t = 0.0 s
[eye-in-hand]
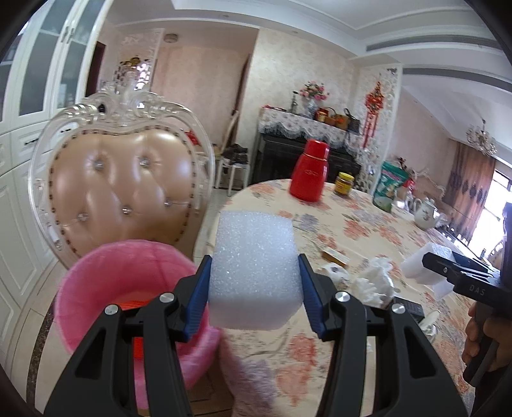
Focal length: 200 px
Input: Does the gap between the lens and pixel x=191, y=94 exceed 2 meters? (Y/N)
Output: Y
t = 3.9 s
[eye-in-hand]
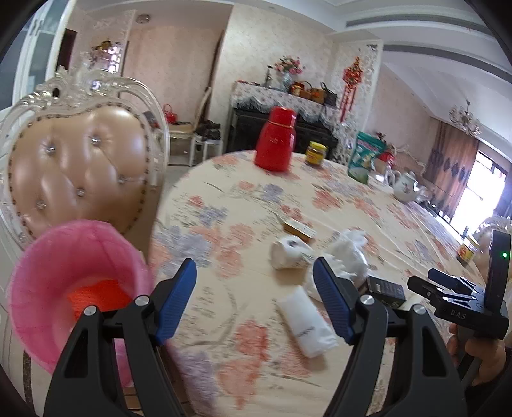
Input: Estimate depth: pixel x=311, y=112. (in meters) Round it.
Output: about 2.4 meters
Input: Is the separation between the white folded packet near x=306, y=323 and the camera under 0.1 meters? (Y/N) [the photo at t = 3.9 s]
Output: N
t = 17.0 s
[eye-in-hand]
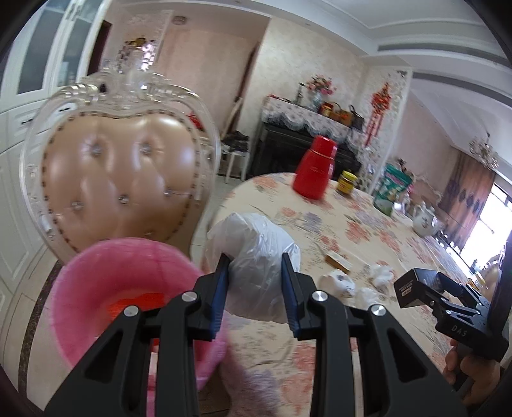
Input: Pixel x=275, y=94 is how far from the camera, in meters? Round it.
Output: about 2.4 meters
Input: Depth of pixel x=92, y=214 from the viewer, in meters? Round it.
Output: about 0.3 meters
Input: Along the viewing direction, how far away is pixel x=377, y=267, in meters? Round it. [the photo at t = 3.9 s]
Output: about 0.4 meters
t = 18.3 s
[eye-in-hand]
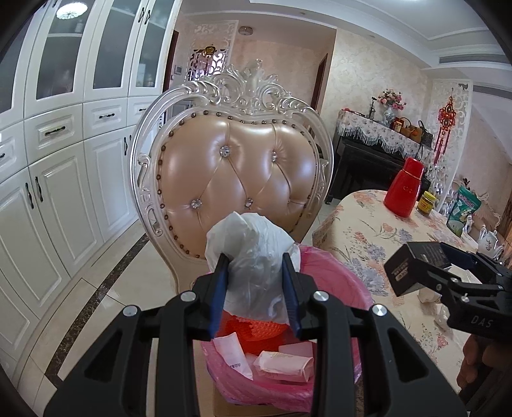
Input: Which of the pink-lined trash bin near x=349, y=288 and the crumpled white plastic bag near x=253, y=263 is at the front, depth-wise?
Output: the crumpled white plastic bag
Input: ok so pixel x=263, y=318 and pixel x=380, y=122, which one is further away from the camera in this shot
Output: pixel x=380, y=122
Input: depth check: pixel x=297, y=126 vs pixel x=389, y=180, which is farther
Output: pixel x=389, y=180
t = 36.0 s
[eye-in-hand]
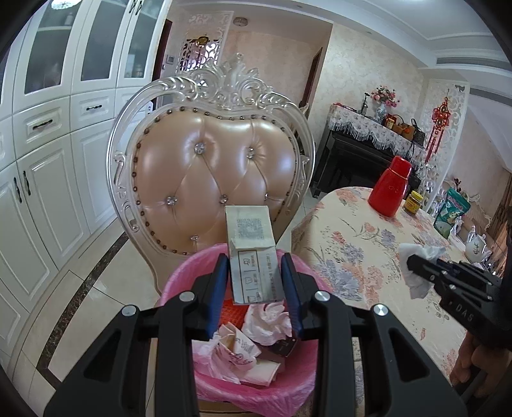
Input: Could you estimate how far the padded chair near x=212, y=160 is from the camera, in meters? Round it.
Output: about 0.4 meters
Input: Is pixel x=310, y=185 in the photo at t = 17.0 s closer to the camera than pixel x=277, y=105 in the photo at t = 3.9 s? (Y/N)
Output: Y
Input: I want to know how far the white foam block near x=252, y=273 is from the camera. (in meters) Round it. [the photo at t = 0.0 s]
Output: about 0.1 meters
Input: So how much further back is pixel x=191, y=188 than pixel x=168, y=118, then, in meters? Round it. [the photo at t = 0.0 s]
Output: about 0.1 meters
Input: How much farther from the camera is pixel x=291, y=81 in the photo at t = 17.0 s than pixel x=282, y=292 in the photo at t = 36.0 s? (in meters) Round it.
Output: 2.2 meters
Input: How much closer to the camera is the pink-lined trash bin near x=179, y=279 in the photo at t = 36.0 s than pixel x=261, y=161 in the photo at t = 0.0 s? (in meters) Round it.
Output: 2.2 meters
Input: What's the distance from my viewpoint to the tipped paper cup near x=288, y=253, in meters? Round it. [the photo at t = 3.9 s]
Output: about 0.3 meters
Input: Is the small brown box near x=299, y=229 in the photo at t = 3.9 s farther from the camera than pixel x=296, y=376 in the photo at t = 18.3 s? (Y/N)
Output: Y
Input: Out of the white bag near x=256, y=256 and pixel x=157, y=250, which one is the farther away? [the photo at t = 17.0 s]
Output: pixel x=157, y=250
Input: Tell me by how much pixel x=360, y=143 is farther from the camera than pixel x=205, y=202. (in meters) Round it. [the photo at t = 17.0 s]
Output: about 2.0 meters
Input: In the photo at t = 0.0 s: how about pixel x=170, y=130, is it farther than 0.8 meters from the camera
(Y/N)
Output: N
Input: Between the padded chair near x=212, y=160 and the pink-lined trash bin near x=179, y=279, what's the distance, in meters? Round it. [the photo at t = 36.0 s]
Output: about 0.3 meters
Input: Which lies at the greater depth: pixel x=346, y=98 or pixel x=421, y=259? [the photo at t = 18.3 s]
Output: pixel x=346, y=98
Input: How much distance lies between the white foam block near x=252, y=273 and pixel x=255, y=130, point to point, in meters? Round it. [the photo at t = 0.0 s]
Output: about 2.8 meters
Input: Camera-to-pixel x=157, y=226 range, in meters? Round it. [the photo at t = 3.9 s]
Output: about 0.3 meters
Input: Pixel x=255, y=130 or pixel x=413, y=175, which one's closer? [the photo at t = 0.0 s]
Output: pixel x=255, y=130
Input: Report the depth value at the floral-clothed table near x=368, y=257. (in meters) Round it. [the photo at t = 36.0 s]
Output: about 0.4 meters
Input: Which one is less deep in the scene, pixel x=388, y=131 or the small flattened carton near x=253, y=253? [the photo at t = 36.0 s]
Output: the small flattened carton near x=253, y=253
